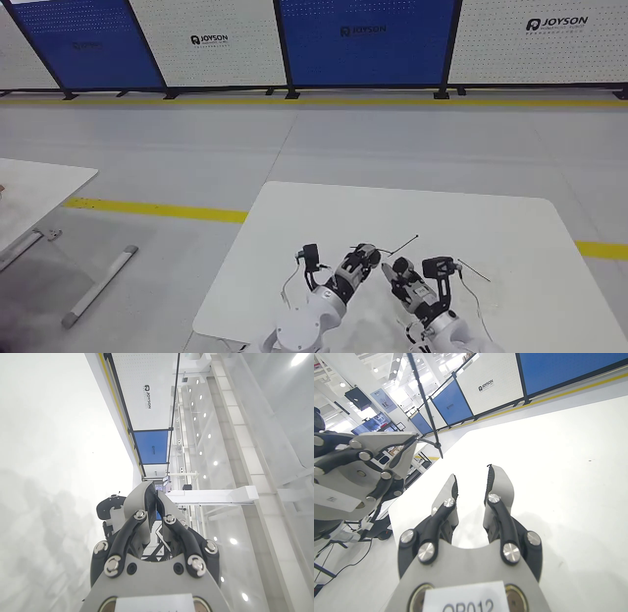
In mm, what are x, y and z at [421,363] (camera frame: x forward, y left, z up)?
(4094, 1941, 4297)

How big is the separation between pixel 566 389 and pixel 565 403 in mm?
422

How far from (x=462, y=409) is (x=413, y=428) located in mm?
3013

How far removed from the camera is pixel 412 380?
4599 mm

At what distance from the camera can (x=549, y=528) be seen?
16.3 cm

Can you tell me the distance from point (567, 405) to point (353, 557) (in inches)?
149.01

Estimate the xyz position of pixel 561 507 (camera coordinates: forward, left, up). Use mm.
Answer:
(172, -139, -47)

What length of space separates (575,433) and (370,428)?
18.984ft

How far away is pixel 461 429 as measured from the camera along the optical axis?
2930 millimetres

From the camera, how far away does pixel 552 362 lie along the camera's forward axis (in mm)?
1547

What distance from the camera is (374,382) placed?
3817 mm

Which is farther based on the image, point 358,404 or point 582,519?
point 358,404

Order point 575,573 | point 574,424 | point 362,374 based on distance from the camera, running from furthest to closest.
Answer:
1. point 362,374
2. point 574,424
3. point 575,573

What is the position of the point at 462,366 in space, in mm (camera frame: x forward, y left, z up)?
(2239, 198, 2301)

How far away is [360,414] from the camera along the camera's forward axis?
4.035 m

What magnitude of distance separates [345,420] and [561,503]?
643.5 cm

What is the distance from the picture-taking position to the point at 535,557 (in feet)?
0.204

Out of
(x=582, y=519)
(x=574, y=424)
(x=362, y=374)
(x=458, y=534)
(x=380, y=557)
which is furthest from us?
(x=362, y=374)

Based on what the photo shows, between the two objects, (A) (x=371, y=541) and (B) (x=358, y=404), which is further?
(B) (x=358, y=404)

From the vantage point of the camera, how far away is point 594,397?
126.5cm

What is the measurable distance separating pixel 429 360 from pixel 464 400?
3118 millimetres

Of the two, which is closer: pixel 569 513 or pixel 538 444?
pixel 569 513

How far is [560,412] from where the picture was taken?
13.26 inches
